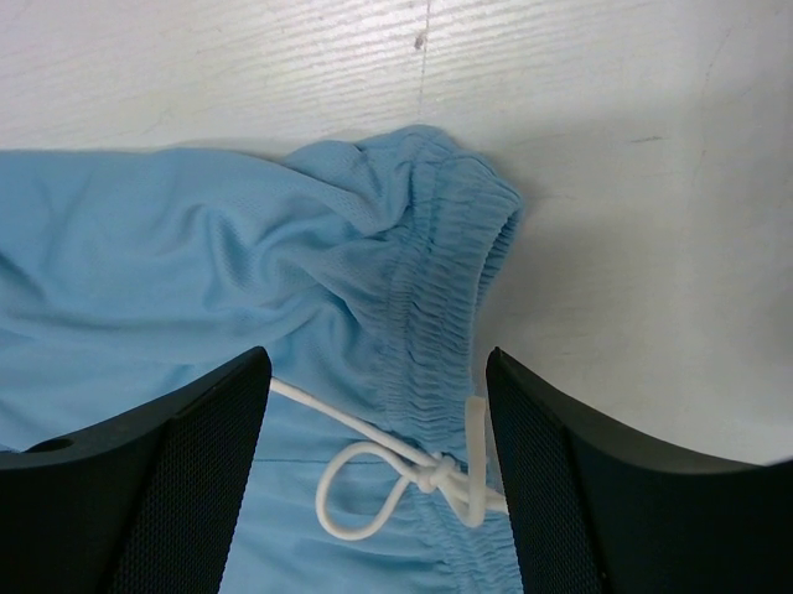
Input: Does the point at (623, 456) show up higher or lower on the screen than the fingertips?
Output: The point at (623, 456) is lower in the picture.
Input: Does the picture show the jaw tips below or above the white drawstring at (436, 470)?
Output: The jaw tips appear above the white drawstring at (436, 470) in the picture.
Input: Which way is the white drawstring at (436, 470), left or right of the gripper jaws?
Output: I'd say right.
